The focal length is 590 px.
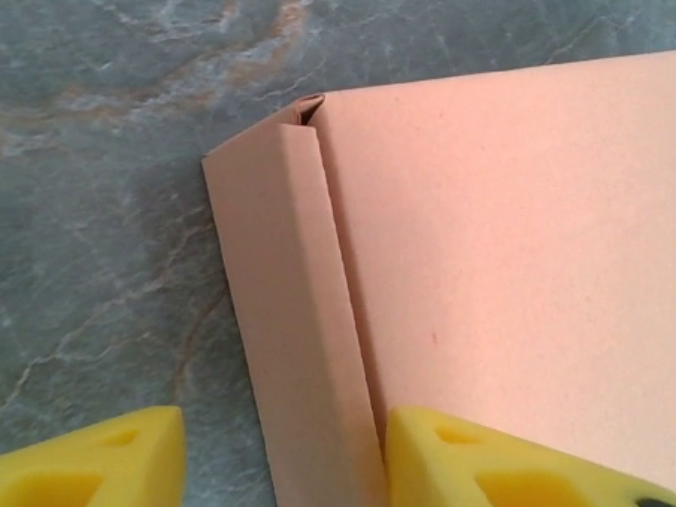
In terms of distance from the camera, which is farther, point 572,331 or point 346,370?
point 572,331

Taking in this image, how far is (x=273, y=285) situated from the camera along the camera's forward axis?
104mm

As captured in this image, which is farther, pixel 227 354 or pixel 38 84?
pixel 227 354

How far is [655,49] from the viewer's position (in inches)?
8.70

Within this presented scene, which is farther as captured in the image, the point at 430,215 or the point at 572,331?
the point at 572,331

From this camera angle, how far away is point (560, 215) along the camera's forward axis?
0.121m

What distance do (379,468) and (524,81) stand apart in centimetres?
7.7

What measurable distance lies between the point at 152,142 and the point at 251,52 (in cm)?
3.1

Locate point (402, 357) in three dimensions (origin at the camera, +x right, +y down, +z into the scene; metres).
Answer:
(0.010, 0.017, 0.099)

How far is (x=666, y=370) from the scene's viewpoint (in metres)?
0.144

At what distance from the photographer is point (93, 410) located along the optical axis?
108mm

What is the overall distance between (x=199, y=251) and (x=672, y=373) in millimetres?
112

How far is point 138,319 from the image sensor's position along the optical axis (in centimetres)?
11.3

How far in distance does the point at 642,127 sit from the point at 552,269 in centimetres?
4.6

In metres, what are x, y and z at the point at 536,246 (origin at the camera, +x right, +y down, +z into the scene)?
(0.038, -0.002, 0.117)

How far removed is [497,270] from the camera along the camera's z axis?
0.366 ft

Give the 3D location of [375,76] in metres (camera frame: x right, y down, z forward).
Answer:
(0.009, -0.045, 0.147)

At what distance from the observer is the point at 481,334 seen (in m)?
0.109

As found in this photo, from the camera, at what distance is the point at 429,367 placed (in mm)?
102

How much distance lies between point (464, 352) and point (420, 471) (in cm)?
3.2
